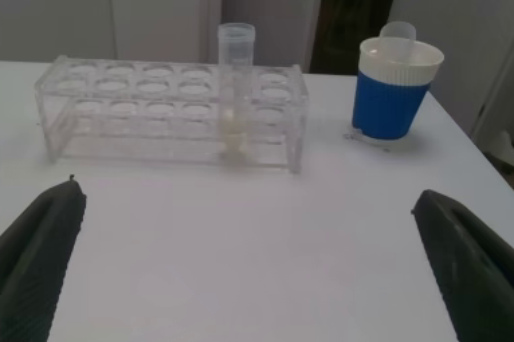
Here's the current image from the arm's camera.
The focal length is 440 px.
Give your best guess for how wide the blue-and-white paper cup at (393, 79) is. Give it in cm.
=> 6.2
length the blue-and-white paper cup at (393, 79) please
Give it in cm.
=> 9.8
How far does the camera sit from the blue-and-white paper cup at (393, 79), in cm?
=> 40.7
